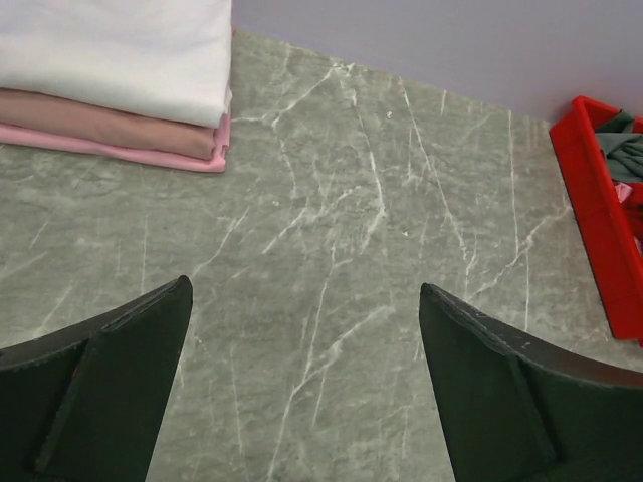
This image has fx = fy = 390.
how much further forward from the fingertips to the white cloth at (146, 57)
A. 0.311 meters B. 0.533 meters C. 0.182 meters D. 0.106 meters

A

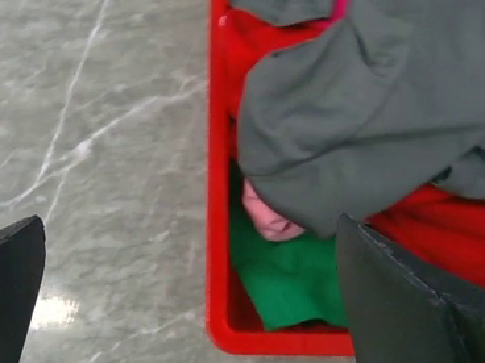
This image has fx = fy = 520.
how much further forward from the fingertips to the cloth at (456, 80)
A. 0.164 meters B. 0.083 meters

A

